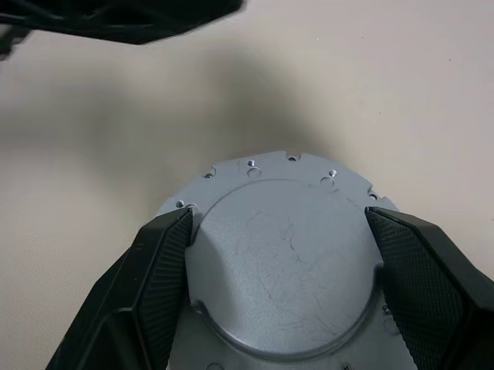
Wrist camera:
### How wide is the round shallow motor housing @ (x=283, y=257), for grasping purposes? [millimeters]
52 mm

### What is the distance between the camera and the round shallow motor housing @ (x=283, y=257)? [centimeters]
8.6 cm

